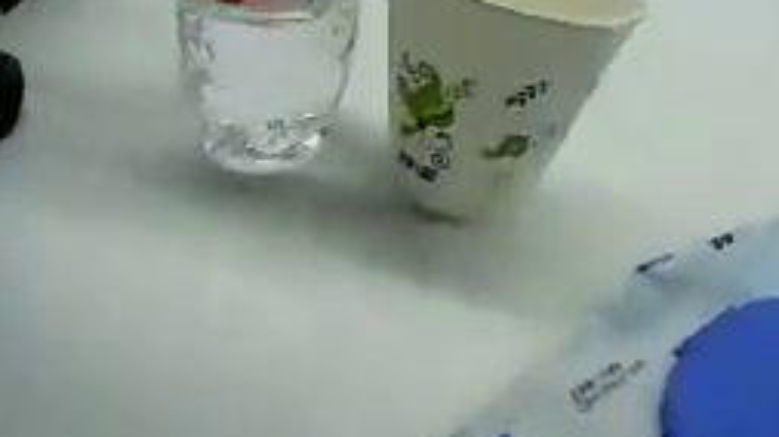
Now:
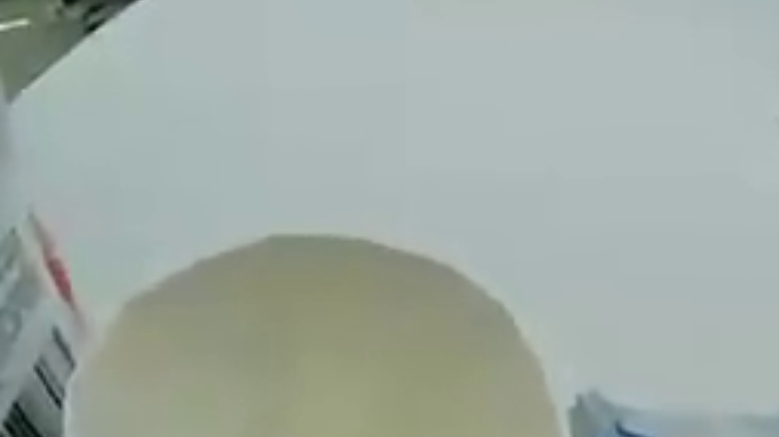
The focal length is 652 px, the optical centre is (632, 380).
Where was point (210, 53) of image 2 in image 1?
out of view
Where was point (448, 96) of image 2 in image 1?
out of view
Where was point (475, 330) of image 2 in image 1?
out of view
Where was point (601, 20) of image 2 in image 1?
out of view
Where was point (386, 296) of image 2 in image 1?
out of view
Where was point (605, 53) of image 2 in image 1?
out of view
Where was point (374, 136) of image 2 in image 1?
out of view
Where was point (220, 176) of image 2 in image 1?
out of view
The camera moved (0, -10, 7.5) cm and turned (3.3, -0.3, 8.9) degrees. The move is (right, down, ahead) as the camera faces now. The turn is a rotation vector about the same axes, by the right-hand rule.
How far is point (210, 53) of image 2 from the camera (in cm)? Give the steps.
In image 1: out of view, so can't triangulate
Estimated depth ≈ 26.9 cm
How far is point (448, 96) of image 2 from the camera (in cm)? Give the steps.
In image 1: out of view, so can't triangulate
Estimated depth ≈ 28.4 cm
